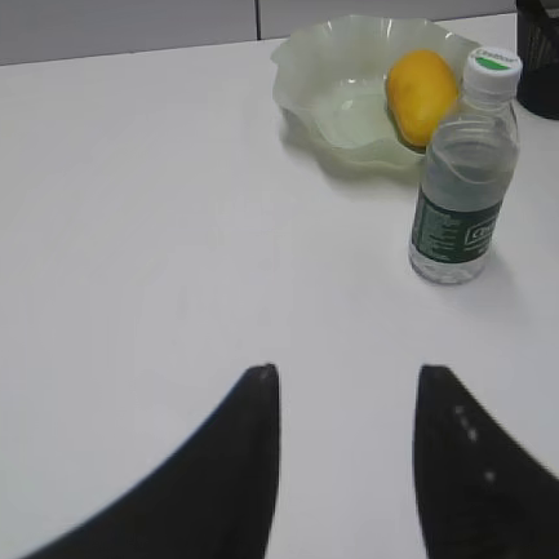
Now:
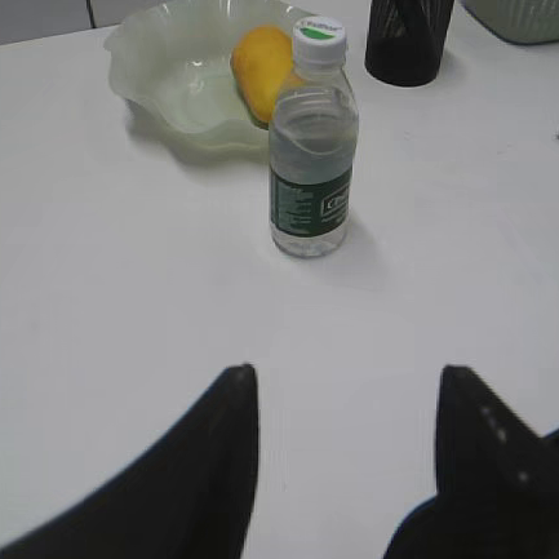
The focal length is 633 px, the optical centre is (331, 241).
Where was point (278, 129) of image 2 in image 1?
[435, 153]
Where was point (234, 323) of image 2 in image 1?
[364, 338]
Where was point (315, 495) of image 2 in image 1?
hidden
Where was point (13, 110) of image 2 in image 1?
[182, 110]
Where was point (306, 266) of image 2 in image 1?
[440, 292]
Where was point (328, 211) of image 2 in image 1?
[473, 240]
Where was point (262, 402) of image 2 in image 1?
[386, 420]
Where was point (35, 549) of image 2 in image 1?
on the gripper
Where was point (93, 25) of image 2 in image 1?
[259, 37]
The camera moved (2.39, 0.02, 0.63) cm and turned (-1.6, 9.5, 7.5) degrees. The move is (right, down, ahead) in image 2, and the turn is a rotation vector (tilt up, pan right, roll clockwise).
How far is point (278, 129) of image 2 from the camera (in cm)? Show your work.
Same point in image 1: (435, 153)
Lens distortion: small
With the camera's turn undone = (435, 153) rotated by (1.6, -9.5, -7.5) degrees = (316, 130)
Disparity in x = 316 - 278 = 38 px
Pixels from centre = 316 - 331 = -15 px
Depth = (focal length * move right - pixels from centre * move ahead) / disparity = (633 * 2.39 - (-15) * 0.63) / 38 = (1512.87 - (-9.45)) / 38 = 1522.32 / 38 = 40.1 cm
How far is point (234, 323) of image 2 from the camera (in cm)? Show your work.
Same point in image 1: (364, 338)
Lens distortion: small
With the camera's turn undone = (364, 338) rotated by (1.6, -9.5, -7.5) degrees = (270, 322)
Disparity in x = 270 - 234 = 36 px
Pixels from centre = 270 - 331 = -61 px
Depth = (focal length * move right - pixels from centre * move ahead) / disparity = (633 * 2.39 - (-61) * 0.63) / 36 = (1512.87 - (-38.43)) / 36 = 1551.3 / 36 = 43.1 cm
